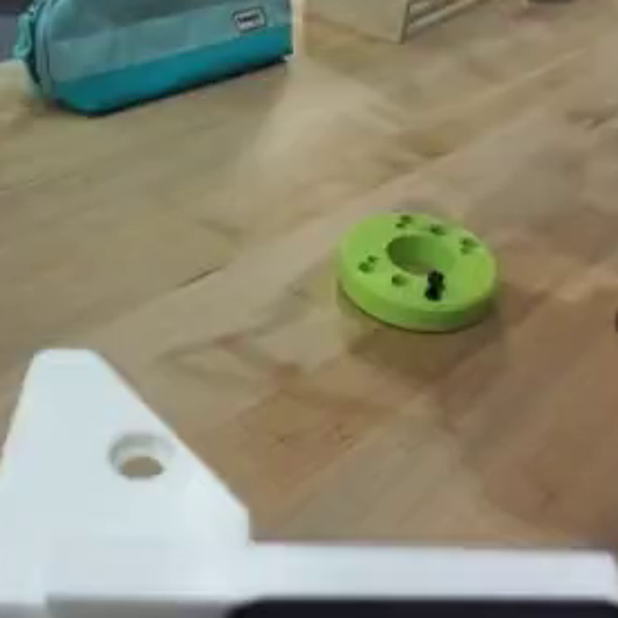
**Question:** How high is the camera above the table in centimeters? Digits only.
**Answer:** 28.6

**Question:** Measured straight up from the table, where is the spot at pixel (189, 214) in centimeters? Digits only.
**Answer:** 0.0

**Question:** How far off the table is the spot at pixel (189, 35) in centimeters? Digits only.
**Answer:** 4.6

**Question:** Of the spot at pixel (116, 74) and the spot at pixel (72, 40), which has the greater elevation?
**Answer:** spot at pixel (72, 40)

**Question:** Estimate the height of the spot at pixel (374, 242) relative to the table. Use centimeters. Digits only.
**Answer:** 2.0

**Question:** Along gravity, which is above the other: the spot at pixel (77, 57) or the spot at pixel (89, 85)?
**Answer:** spot at pixel (77, 57)

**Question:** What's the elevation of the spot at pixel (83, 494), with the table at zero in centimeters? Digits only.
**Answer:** 21.8

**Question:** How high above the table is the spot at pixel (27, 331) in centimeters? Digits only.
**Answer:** 0.0

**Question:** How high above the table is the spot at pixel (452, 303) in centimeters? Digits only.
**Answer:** 1.8

